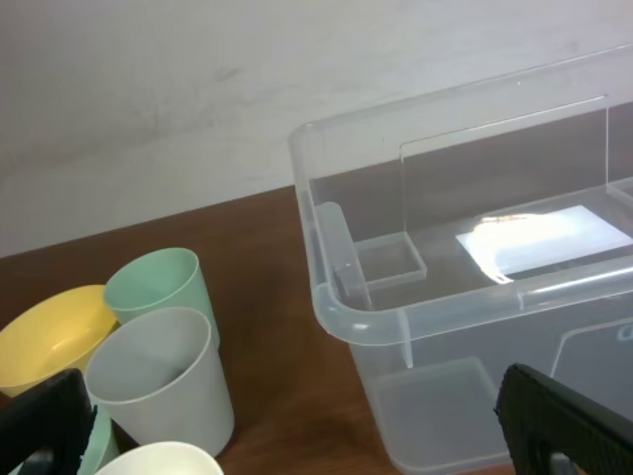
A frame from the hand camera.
The spot at pixel 206,152 is at a depth of 583 mm.
Between the spot at pixel 551,79 and the spot at pixel 586,271, the one lying at greater depth is the spot at pixel 551,79.
The spot at pixel 586,271 lies at a distance from the spot at pixel 234,251 of about 385 mm.
The spot at pixel 551,79 and the spot at pixel 396,81 sit about 223 mm from each other.
The actual distance between the spot at pixel 206,152 and the spot at pixel 77,330 is close to 285 mm.
